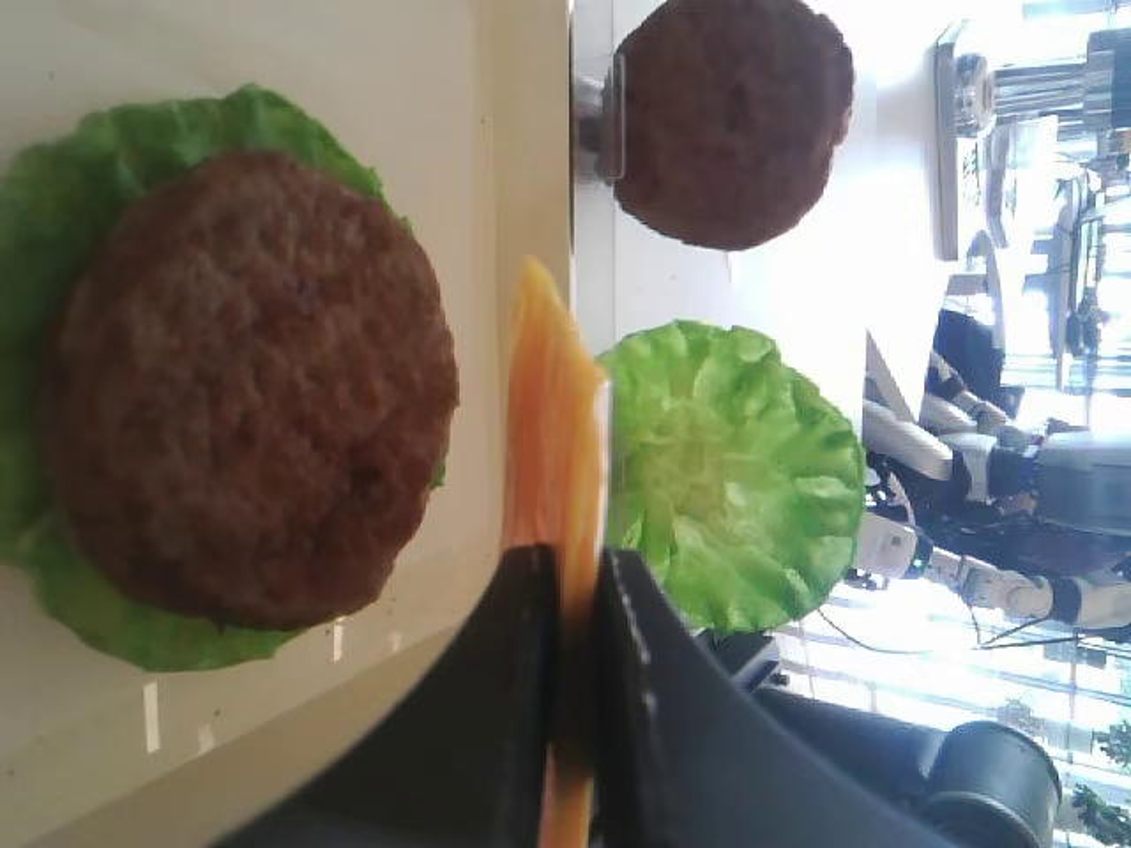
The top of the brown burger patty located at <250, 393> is 5 cm above the table.
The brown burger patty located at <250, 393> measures 8 cm across.
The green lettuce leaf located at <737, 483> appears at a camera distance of 32 cm.
